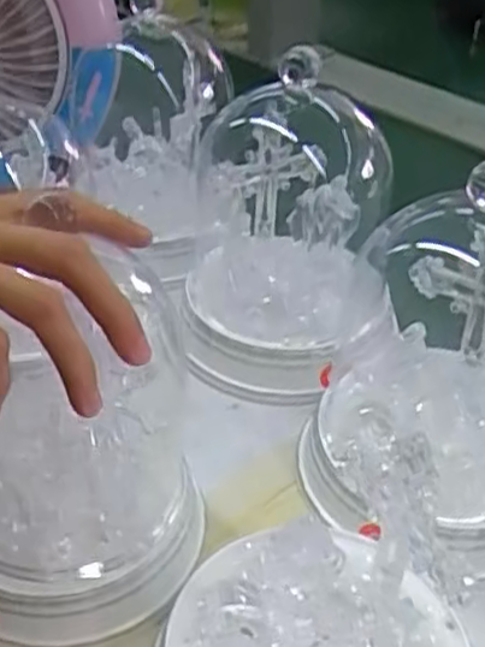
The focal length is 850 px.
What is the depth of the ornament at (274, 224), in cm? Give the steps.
Opposite edges: (318, 46), (195, 374)
Actual span ~ 22.2 cm
Apparent span = sqrt((318 - 195)**2 + (374 - 46)**2) = 350 px
Depth = focal length * actual span / apparent span = 850 * 22.2 / 350 = 53.9 cm
